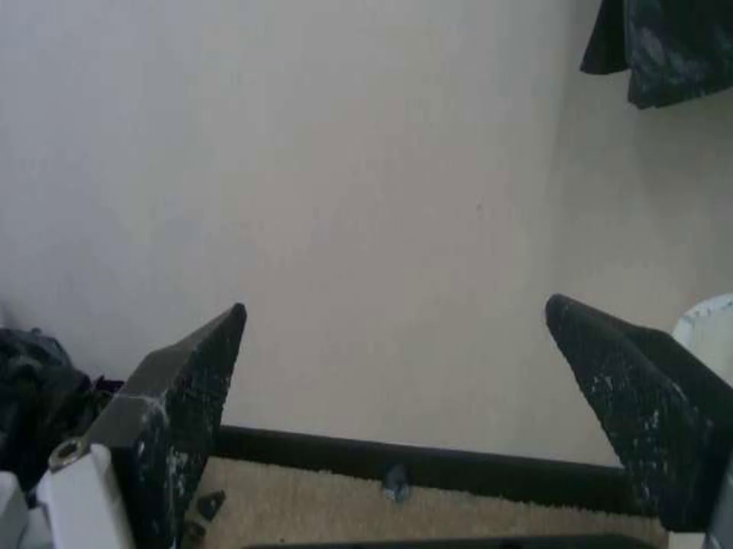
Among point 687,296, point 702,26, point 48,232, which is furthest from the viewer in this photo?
point 48,232

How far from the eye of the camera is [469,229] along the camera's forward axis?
0.446 meters

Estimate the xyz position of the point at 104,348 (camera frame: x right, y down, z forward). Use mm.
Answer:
(-470, 96, 662)

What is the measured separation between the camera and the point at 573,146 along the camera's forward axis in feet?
1.288

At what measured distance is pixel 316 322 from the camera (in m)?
0.540

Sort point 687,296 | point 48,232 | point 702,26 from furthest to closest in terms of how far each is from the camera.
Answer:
1. point 48,232
2. point 687,296
3. point 702,26

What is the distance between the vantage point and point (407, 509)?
0.522 metres

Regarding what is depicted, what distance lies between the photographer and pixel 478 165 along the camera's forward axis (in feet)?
1.380

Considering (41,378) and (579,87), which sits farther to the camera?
(41,378)

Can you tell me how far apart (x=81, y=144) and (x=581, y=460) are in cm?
76.8

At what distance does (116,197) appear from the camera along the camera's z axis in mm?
532

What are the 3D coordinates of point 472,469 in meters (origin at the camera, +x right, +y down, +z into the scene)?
(0.155, 0.212, 0.546)

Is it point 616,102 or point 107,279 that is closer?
point 616,102

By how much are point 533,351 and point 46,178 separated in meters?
0.719

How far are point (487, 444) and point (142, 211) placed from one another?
558mm

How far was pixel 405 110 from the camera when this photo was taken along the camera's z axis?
41.8 cm

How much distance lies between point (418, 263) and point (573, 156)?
0.636 feet

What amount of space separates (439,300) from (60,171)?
56.2 cm

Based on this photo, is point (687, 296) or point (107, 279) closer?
point (687, 296)

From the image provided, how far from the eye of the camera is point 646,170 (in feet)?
1.260

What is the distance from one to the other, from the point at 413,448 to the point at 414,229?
0.266m

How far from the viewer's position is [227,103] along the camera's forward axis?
45.1 centimetres

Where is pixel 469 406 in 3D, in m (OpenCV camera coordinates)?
(0.146, 0.136, 0.526)
